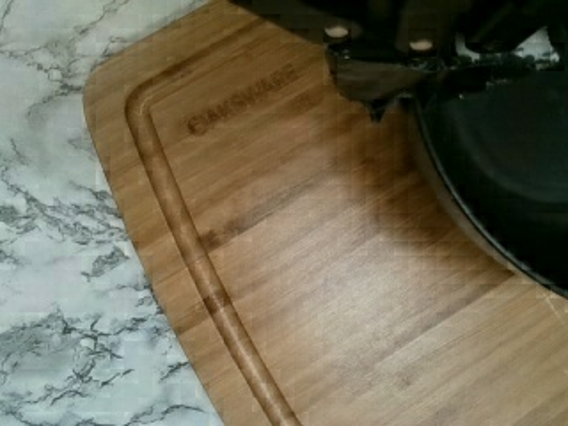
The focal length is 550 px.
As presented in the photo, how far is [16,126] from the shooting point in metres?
0.23

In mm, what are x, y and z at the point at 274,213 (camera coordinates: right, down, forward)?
(-4, 0, 219)

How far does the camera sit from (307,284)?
21.9 cm

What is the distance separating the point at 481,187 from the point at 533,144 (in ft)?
0.09

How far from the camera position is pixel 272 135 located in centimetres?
21.9

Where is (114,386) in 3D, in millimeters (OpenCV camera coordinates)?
(-70, 72, 230)

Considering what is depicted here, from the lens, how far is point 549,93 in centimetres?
21.8

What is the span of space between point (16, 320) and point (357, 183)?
0.493ft

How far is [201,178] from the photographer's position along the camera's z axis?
21.7 centimetres

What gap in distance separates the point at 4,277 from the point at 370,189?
0.506 feet

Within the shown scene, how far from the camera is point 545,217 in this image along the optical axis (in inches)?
8.38

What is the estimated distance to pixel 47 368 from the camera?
0.749ft

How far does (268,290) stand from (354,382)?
0.165 ft

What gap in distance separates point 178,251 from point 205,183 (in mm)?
28

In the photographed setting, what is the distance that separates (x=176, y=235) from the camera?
0.709ft

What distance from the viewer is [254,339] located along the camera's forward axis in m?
0.22

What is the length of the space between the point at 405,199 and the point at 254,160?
0.208ft

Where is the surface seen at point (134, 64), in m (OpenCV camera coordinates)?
(-0.059, -0.058, 0.216)
